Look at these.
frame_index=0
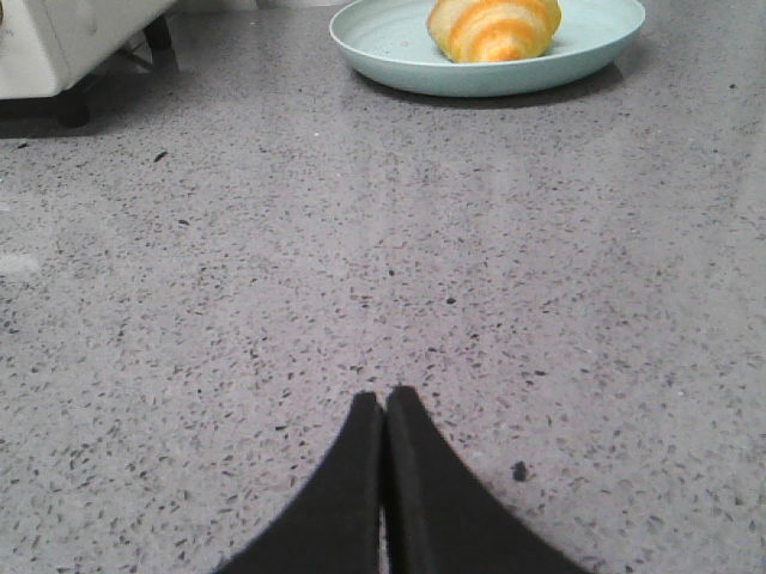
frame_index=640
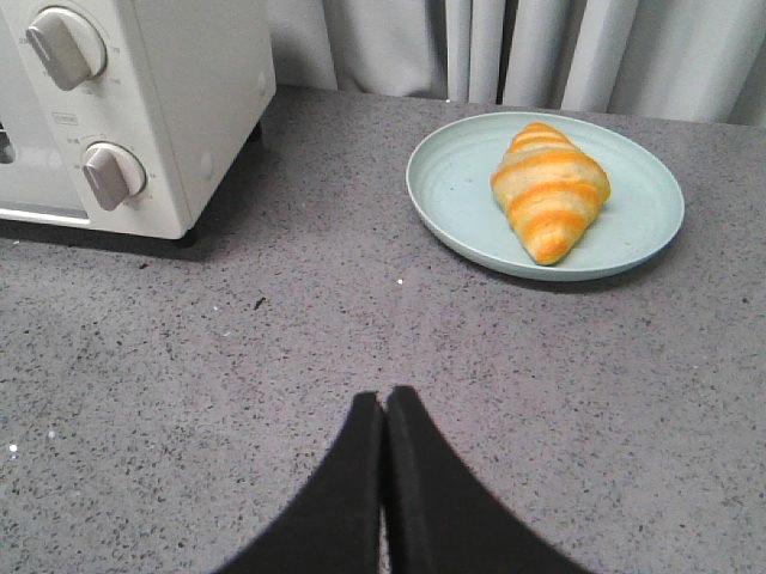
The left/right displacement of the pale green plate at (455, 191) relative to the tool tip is 5.9 centimetres to the right.
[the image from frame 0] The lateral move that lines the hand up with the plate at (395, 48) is 1.0 centimetres to the right.
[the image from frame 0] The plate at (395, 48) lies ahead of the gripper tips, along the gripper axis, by 35.8 centimetres.
